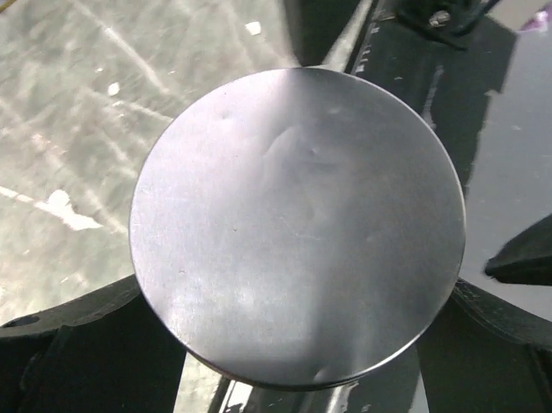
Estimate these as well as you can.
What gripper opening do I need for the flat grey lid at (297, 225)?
Just about 0.079 m.

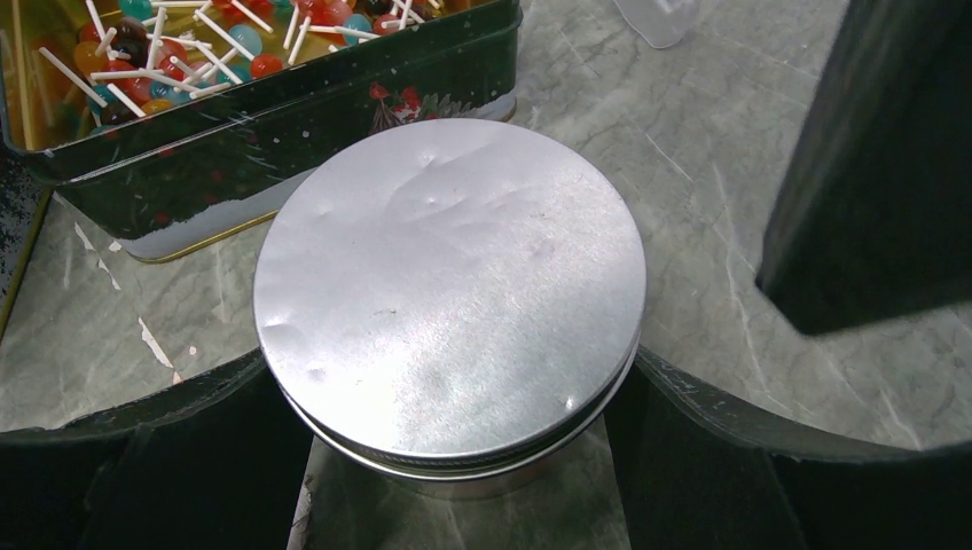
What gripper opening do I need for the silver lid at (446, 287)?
Just about 0.077 m.

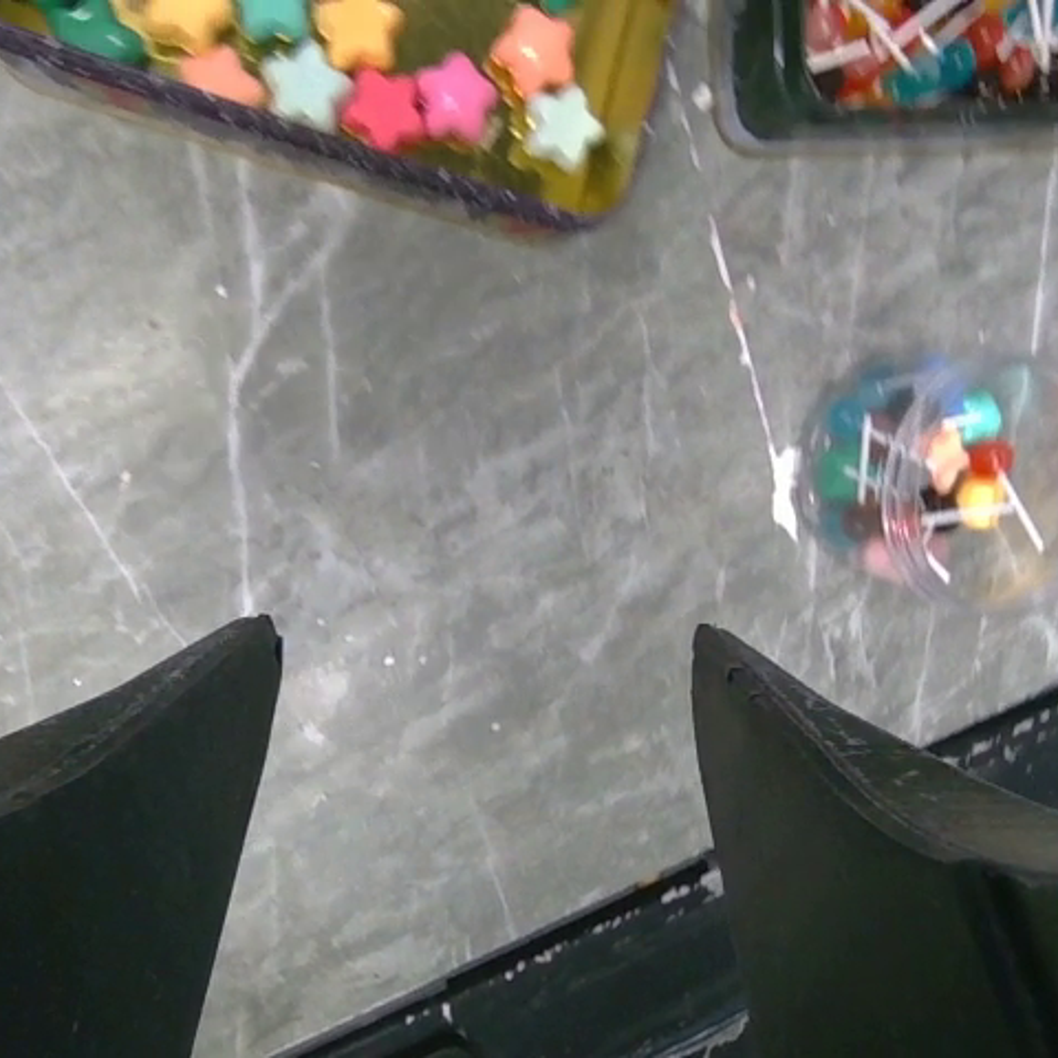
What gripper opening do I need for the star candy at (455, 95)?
Just about 0.021 m.

